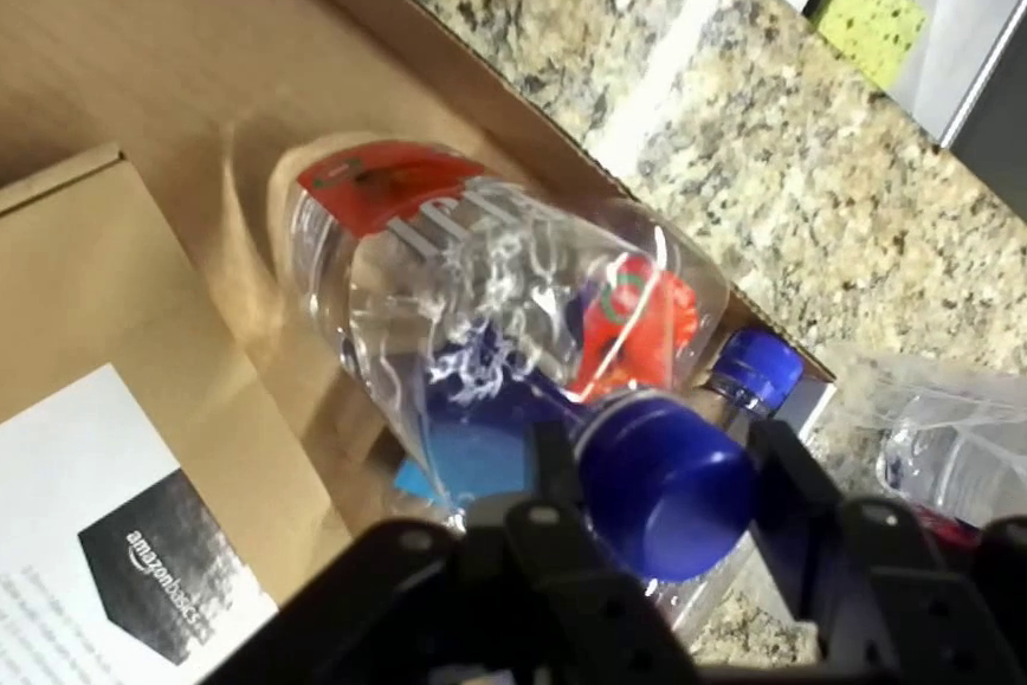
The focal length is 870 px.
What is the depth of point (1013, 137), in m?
0.412
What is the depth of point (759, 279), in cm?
37.3
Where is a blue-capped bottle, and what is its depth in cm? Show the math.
Location: (669, 472)
Endpoints: (610, 400), (752, 502)
Size in the image = sqrt((752 - 610)^2 + (502 - 400)^2) = 175 px
Actual size: about 3.1 cm
Distance = focal length * actual size / size in the image = 870 * 3.1 / 175 = 15.4 cm
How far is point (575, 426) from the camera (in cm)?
17.4
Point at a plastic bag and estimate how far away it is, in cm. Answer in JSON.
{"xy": [1005, 445], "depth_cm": 29.4}
